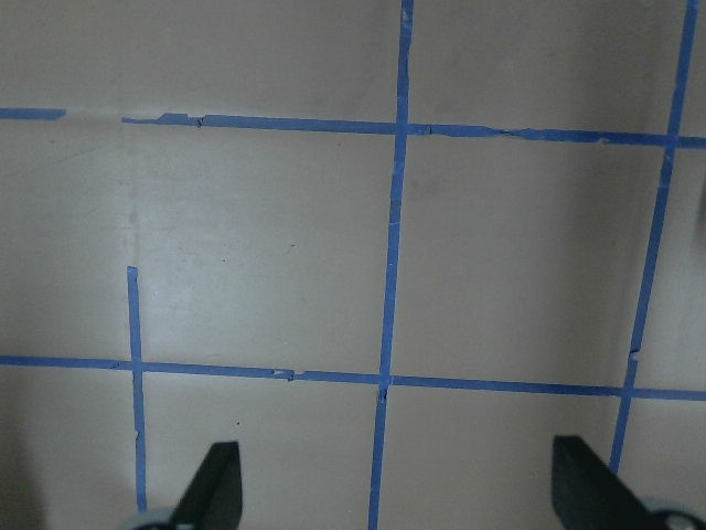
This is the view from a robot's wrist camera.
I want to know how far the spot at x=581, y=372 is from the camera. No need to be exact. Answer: 20 inches from the camera.
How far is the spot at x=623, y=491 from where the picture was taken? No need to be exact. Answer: Roughly 4 inches.
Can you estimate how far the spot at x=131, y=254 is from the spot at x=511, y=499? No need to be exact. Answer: 18 inches or so.
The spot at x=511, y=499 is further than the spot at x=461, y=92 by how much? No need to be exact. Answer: The spot at x=511, y=499 sits 3 inches further back.
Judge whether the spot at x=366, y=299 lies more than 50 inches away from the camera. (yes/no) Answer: no
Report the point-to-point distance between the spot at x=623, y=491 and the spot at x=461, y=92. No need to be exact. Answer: I'd say 15 inches.
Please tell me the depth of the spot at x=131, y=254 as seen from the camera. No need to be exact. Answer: I'd estimate 19 inches.
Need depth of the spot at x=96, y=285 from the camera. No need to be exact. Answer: Approximately 19 inches.
